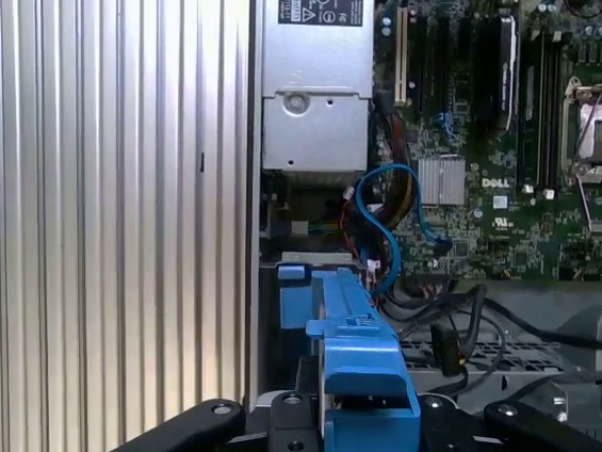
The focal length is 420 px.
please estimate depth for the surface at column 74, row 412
0.429 metres.

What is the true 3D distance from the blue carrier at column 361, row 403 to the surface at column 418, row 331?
0.323 metres.

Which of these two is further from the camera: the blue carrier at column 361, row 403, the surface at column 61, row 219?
The surface at column 61, row 219.

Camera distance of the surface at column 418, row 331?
0.405 metres.

